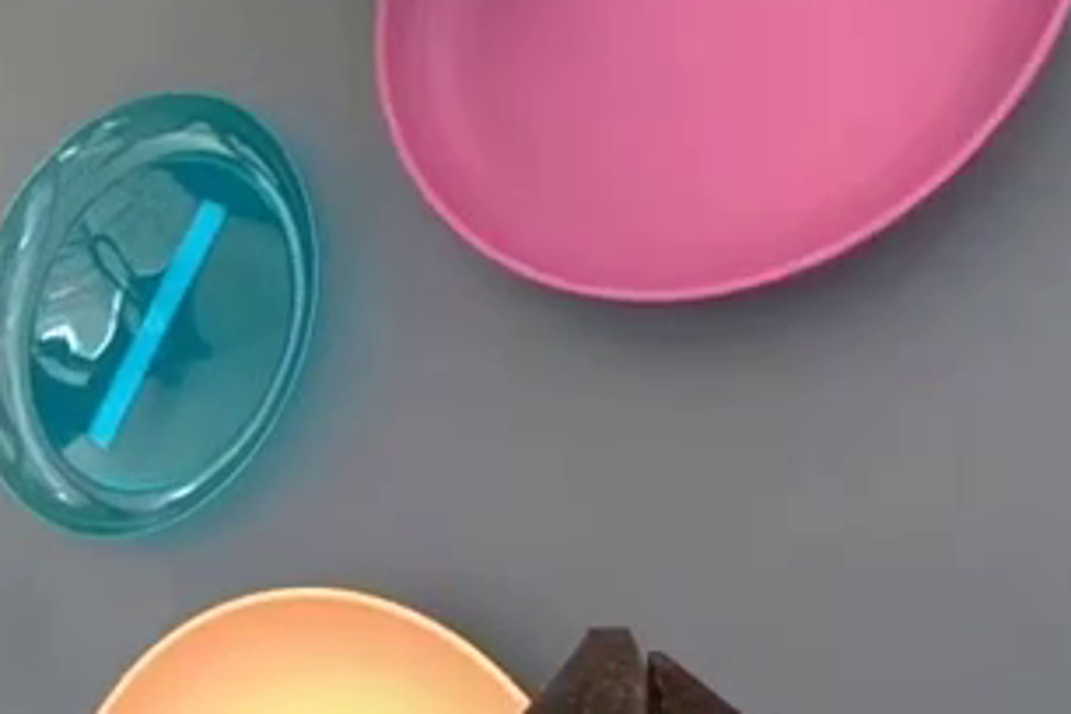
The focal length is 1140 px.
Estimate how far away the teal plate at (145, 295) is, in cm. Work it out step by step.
Real size ≈ 15.6 cm
Edges: (143, 99), (143, 530)
Size in pixels = 530 - 99 = 431 px
Depth = focal length × real size / size in pixels = 1140 × 15.6 / 431 = 41.3 cm
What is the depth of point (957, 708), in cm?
27.0
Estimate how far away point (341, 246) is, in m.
0.368
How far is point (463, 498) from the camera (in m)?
0.335
